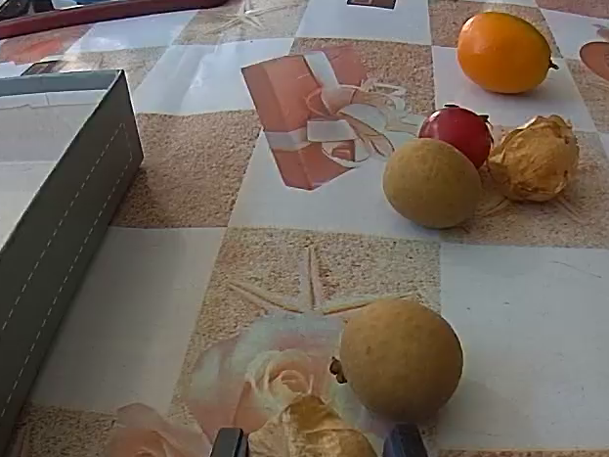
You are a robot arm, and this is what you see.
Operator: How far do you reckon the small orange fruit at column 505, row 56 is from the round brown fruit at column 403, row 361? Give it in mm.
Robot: 145
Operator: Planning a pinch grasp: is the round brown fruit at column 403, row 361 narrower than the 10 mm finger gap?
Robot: no
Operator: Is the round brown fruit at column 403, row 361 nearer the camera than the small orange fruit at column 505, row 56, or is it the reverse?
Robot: round brown fruit
